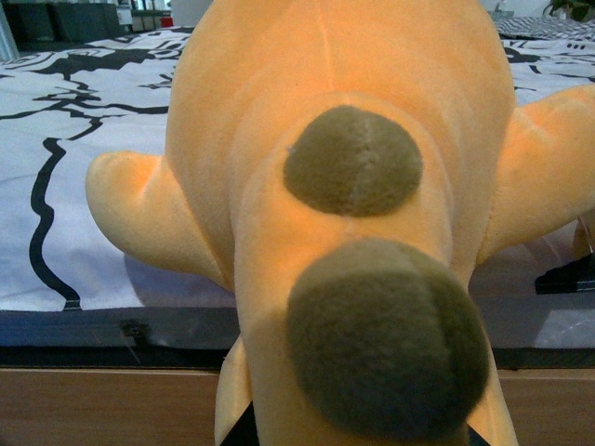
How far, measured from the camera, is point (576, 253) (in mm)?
194

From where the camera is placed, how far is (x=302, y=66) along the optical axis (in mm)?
82

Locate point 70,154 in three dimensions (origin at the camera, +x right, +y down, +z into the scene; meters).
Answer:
(-0.139, -0.045, 0.225)

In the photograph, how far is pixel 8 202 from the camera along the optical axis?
191 mm

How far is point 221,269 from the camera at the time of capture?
0.110 m

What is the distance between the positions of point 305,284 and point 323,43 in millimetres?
56

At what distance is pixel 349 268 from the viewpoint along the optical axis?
2.30 inches

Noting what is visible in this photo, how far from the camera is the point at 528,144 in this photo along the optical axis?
10.6 centimetres

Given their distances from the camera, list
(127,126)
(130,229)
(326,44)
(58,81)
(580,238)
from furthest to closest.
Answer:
(58,81) → (127,126) → (580,238) → (130,229) → (326,44)

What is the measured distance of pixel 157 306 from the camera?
18.4 cm

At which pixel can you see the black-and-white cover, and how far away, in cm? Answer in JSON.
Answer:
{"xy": [85, 139], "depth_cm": 24.8}

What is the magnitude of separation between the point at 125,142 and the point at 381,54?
20.9 centimetres

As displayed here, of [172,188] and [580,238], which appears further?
[580,238]

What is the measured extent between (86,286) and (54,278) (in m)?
0.016

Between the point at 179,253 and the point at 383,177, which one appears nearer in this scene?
the point at 383,177

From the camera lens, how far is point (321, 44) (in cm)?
8.3

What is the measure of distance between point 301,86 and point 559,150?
0.078m

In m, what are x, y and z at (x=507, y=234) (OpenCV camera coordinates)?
(0.062, 0.002, 0.109)
